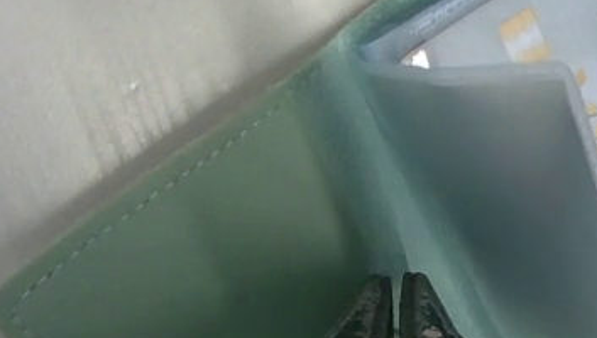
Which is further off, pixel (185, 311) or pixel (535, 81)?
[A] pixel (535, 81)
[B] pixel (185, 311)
B
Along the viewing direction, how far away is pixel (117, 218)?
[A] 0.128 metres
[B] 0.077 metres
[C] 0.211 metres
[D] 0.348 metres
A
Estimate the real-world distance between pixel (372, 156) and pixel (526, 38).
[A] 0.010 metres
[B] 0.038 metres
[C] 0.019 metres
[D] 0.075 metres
B
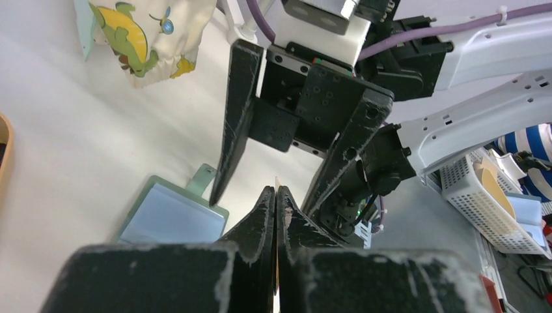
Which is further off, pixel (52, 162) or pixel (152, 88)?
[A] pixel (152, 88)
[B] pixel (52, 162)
A
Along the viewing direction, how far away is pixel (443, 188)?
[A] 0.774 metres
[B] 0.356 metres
A
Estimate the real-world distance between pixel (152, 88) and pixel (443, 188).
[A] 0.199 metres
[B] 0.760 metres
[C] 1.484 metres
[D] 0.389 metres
B
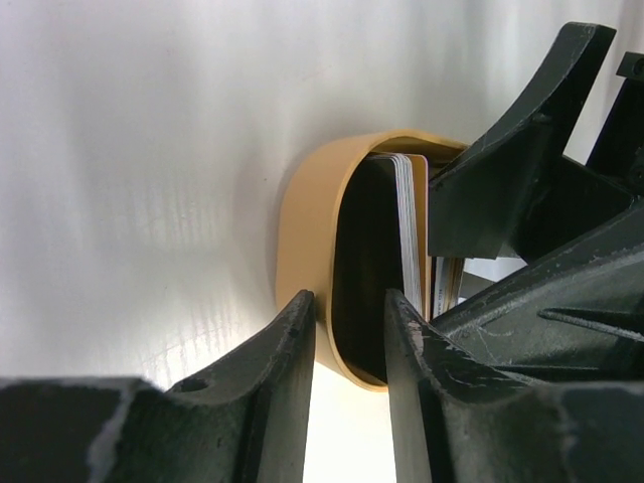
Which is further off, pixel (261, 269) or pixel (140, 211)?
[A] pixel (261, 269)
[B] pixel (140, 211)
A
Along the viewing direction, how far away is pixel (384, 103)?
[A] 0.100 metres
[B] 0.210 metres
B
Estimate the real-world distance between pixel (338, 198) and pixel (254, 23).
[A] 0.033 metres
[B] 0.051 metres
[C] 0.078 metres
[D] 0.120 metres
C
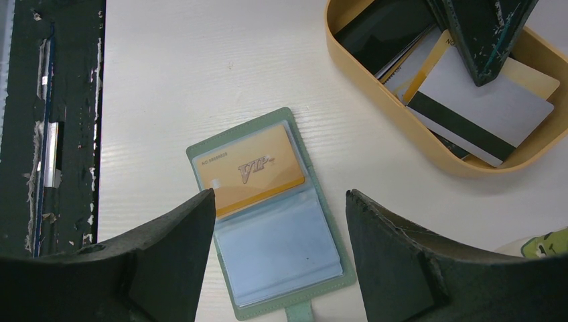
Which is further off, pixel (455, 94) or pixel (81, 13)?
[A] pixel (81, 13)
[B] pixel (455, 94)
A
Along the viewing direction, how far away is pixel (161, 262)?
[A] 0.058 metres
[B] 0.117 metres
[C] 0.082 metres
C
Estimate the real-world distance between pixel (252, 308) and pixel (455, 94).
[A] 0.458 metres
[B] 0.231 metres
B
